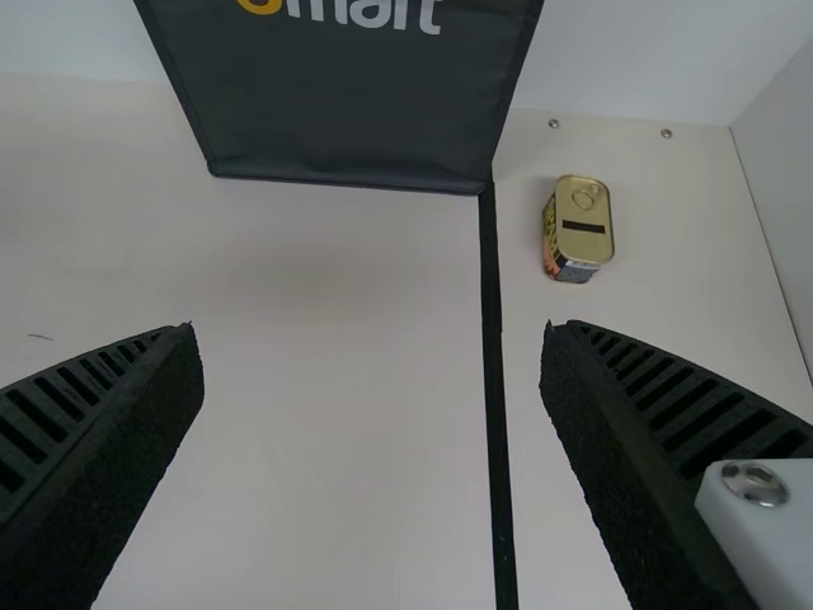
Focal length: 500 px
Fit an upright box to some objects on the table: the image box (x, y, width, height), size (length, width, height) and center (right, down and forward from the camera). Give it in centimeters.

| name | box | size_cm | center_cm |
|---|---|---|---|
| gold tin can | [542, 175, 73, 108] | [10.1, 6.1, 4.7] | [16.6, -7.1, 50.1] |

